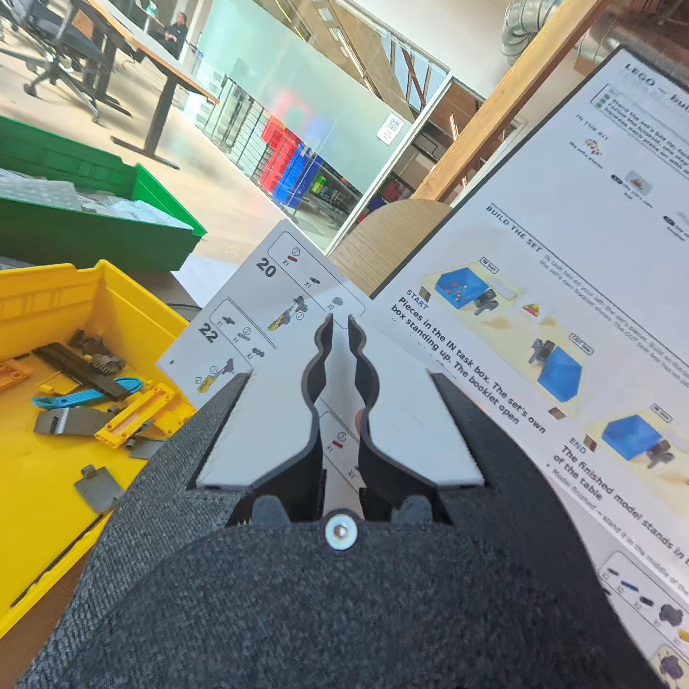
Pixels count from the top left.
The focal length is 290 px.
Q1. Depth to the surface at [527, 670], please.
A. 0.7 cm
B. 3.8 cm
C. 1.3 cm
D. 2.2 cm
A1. B

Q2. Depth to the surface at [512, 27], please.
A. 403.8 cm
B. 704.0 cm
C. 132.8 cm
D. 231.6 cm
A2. D

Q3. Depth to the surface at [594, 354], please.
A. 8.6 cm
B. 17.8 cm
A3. B

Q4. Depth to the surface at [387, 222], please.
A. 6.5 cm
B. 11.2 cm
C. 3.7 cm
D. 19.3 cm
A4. D

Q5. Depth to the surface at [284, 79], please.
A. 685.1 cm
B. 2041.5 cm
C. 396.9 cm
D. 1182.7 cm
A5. C

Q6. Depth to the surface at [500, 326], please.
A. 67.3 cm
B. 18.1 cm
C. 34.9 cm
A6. B

